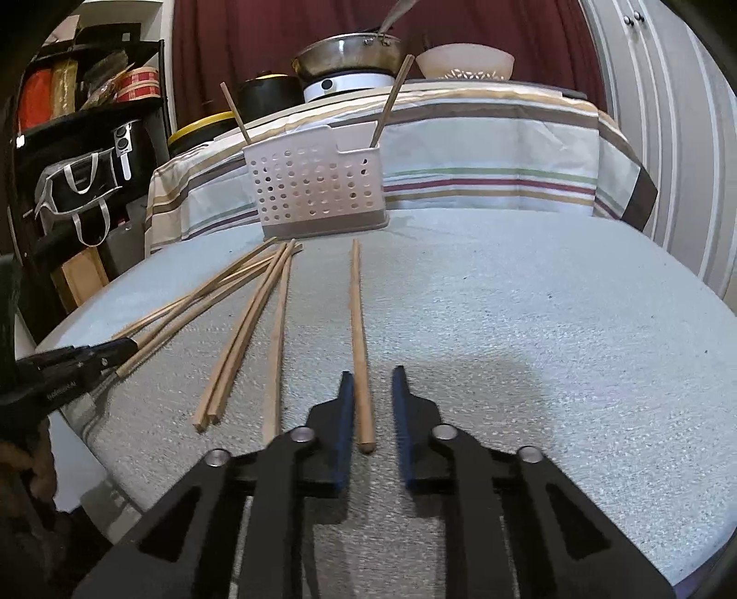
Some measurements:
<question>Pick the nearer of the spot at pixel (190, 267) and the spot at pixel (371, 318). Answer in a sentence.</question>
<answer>Of the spot at pixel (190, 267) and the spot at pixel (371, 318), the one in front from the camera's view is the spot at pixel (371, 318).</answer>
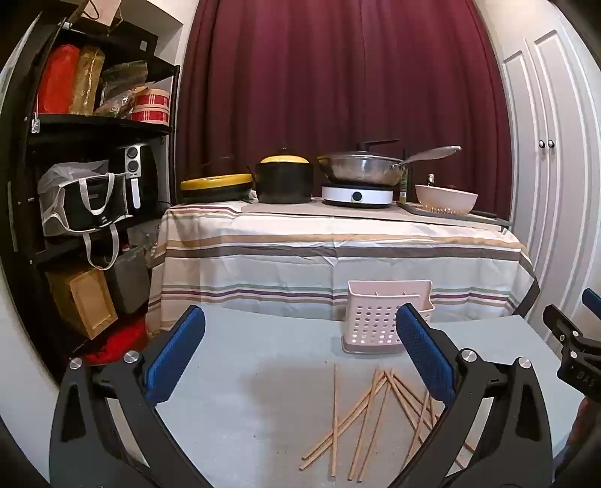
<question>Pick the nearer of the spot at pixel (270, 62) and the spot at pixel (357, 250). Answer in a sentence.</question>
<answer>Of the spot at pixel (270, 62) and the spot at pixel (357, 250), the one in front from the camera's view is the spot at pixel (357, 250).</answer>
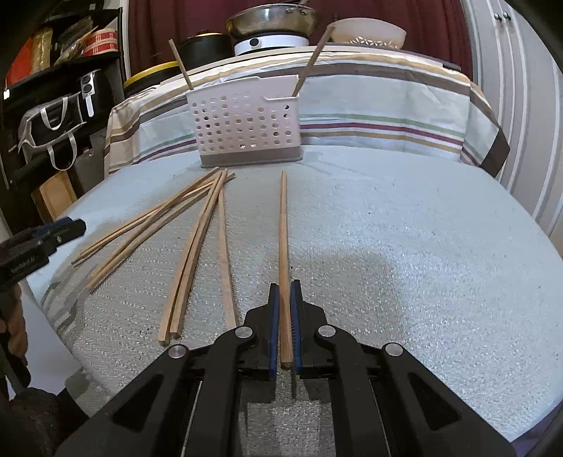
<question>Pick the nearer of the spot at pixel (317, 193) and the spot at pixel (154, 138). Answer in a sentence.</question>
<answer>Of the spot at pixel (317, 193) and the spot at pixel (154, 138), the one in front from the camera's view is the spot at pixel (317, 193).</answer>
